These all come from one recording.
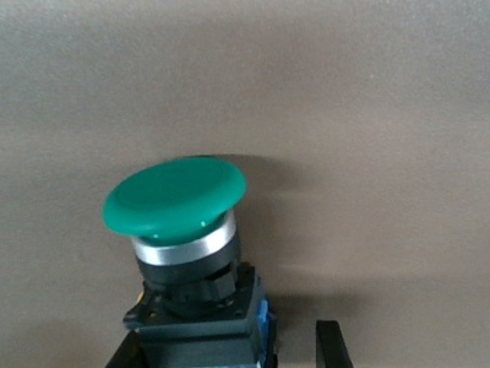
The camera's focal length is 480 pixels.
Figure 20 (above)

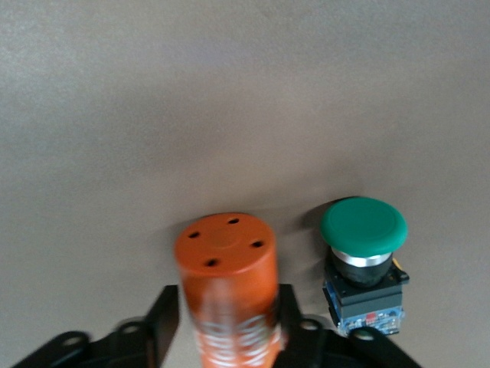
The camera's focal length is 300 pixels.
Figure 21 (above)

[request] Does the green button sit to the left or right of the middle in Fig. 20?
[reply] left
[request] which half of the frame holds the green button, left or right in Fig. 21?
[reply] right
